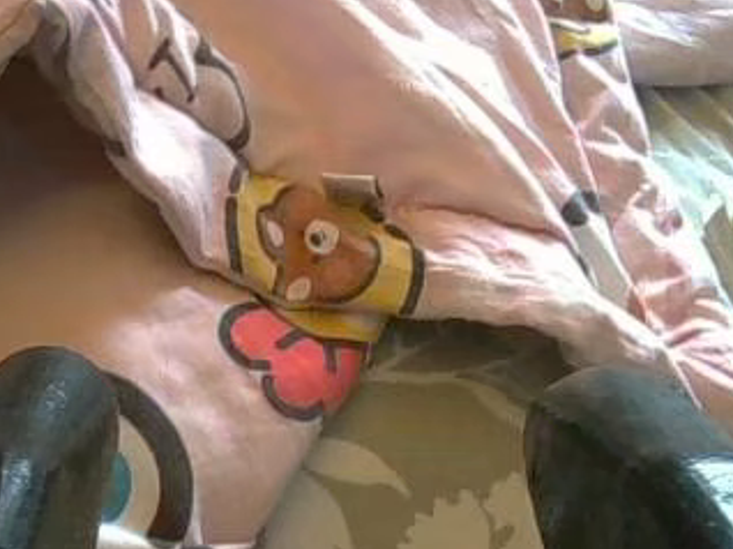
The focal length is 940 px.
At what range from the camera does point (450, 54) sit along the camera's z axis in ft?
1.297

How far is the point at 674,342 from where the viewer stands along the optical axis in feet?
1.238

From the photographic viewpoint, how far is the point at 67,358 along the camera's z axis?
9.7 centimetres

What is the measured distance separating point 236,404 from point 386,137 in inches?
4.53

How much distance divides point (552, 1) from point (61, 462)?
1.417ft

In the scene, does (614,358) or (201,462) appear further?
(614,358)

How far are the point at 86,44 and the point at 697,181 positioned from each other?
1.117 feet

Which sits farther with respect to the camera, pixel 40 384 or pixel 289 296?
pixel 289 296

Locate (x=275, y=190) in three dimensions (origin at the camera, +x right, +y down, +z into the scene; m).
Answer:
(-0.033, -0.029, 0.336)

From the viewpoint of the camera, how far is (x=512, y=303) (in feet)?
1.041

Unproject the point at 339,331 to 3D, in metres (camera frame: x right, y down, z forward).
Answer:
(-0.009, 0.020, 0.320)

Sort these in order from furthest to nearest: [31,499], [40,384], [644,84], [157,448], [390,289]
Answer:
[644,84] > [390,289] > [157,448] > [40,384] > [31,499]

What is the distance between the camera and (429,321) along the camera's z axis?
1.158ft

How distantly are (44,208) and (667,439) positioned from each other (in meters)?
0.249

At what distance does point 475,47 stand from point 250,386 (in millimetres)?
191

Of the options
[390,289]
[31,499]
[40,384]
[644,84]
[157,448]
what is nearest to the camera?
[31,499]

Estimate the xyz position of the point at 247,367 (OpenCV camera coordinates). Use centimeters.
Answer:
(-3.8, 3.0, 29.7)

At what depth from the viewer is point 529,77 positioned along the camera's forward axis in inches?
16.45

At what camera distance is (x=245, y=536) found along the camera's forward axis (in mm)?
284

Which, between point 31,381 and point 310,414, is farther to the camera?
point 310,414

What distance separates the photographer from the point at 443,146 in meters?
0.345

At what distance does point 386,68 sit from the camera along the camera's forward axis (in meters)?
0.348

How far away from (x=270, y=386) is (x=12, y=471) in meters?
0.229
